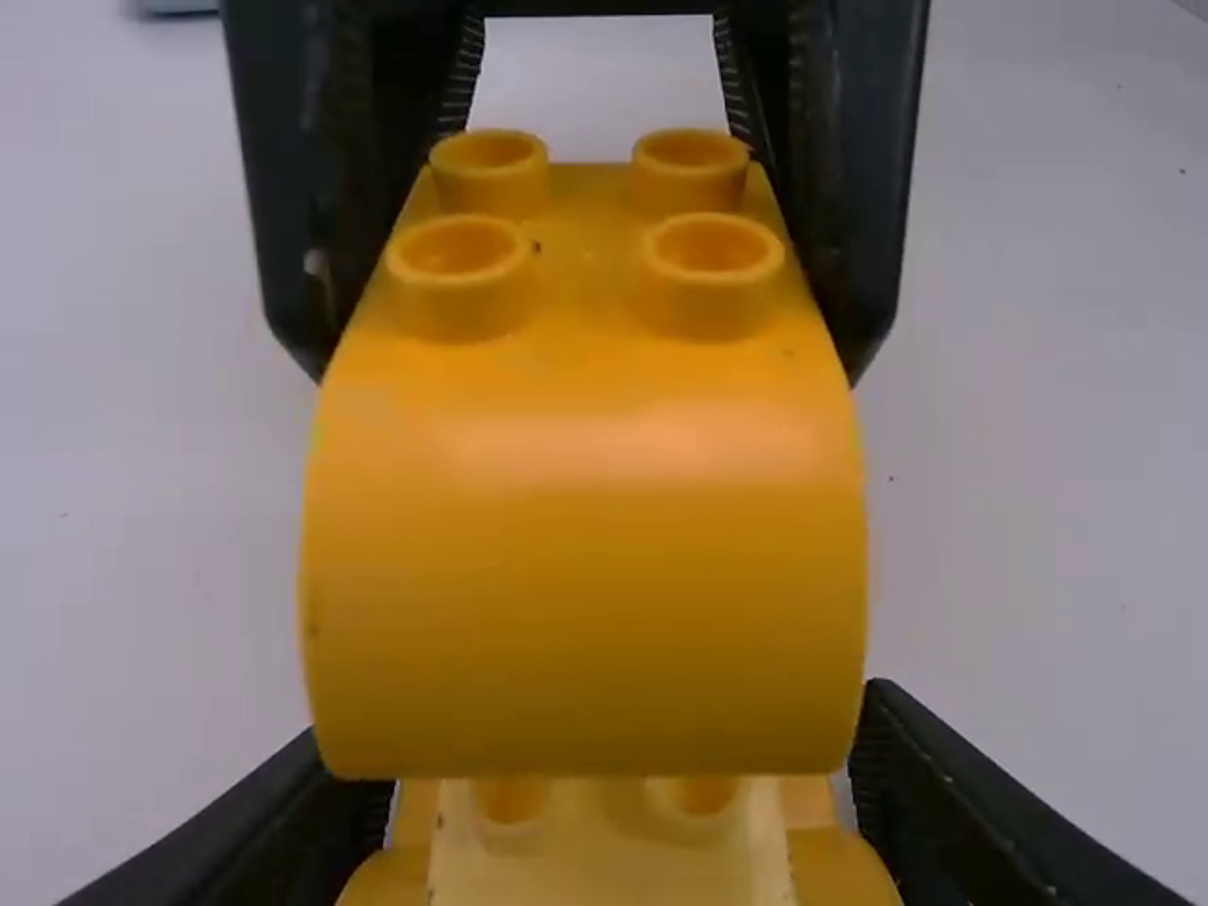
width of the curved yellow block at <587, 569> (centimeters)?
Around 3 centimeters across.
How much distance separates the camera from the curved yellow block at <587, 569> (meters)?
The curved yellow block at <587, 569> sits about 0.04 meters away.
